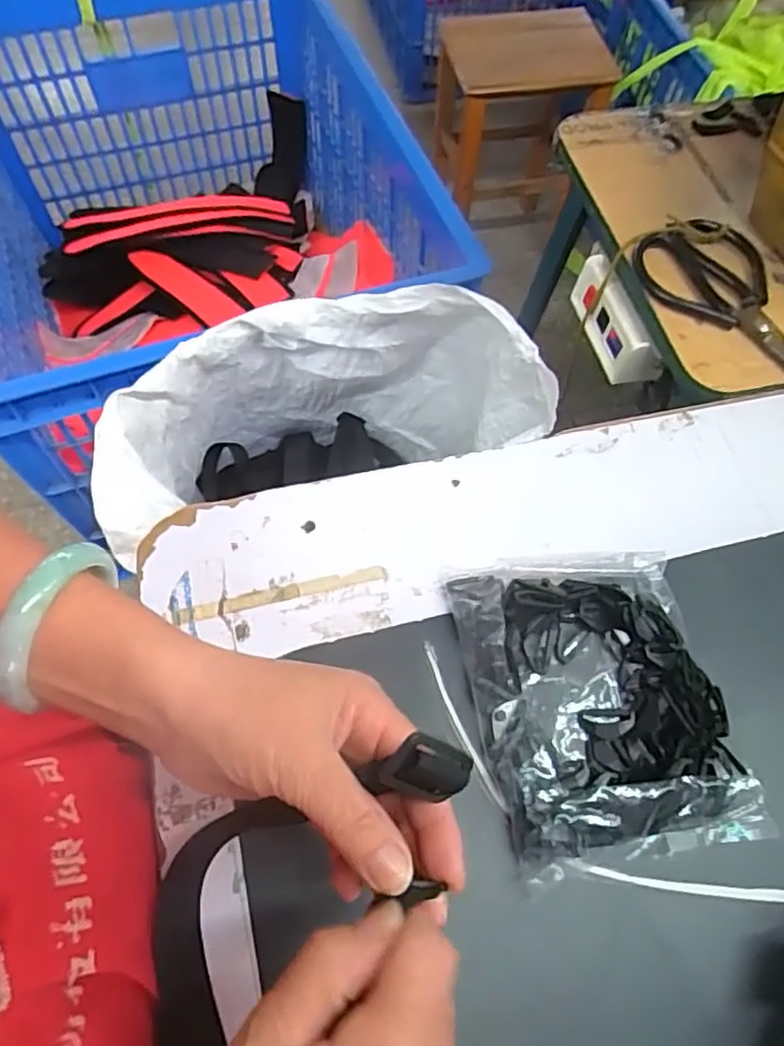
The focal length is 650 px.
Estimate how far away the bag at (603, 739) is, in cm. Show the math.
Opposite edges: (481, 572), (614, 877)
Physical size ≈ 19.2 cm
Size in pixels = √((614 - 481)² + (877 - 572)²) = 333 px
Depth = focal length × physical size / size in pixels = 650 × 19.2 / 333 = 37.5 cm
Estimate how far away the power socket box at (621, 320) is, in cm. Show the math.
Opposite edges: (588, 257), (653, 381)
Physical size ≈ 12.4 cm
Size in pixels = √((653 - 588)² + (381 - 257)²) = 140 px
Depth = focal length × physical size / size in pixels = 650 × 12.4 / 140 = 57.6 cm
